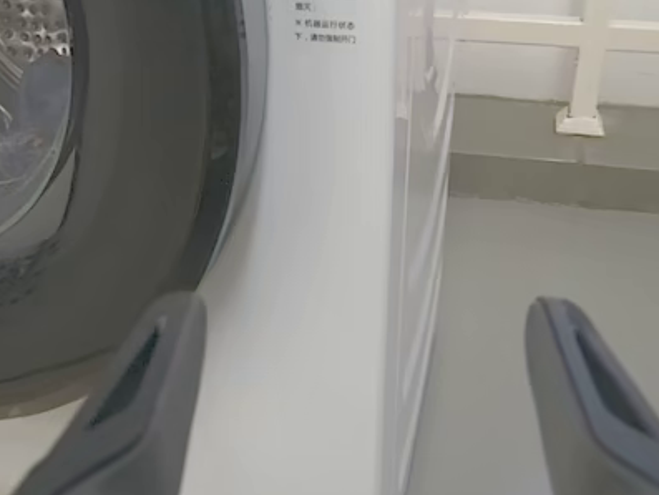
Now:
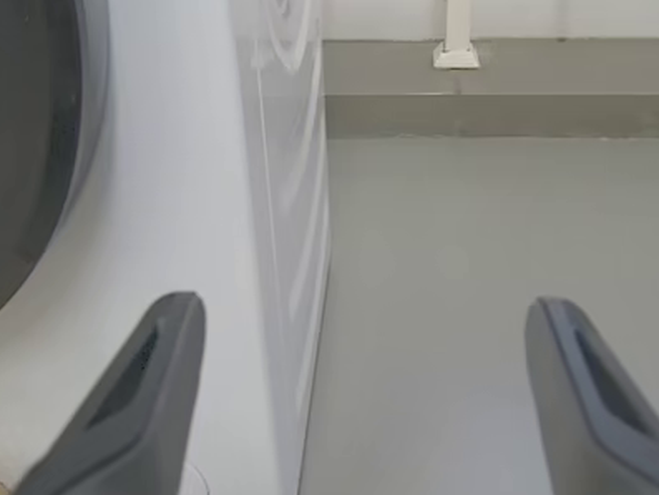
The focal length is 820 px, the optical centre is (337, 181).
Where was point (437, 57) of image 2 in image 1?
[560, 121]
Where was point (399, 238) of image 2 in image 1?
[507, 310]
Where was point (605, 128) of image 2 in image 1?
out of view
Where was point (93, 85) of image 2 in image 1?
[243, 160]
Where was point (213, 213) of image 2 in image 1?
[346, 297]
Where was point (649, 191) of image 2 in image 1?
out of view
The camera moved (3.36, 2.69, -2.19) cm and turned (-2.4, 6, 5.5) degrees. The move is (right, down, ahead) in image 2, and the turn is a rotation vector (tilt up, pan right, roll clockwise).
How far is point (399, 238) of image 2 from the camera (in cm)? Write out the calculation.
Same point in image 1: (507, 310)
Lens distortion: small
Without the rotation = (507, 310) rotated by (2.4, -6, -5.5) degrees = (428, 261)
Parallax in x = 428 - 399 = 29 px
Pixels from centre = 428 - 337 = 91 px
Depth = (focal length * move right - pixels from centre * move ahead) / parallax = (820 * 3.36 - 91 * (-2.19)) / 29 = (2755.2 - (-199.29)) / 29 = 2954.49 / 29 = 101.9 cm
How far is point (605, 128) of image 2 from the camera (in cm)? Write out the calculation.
Same point in image 1: out of view, so can't triangulate
Depth ≈ 127.6 cm
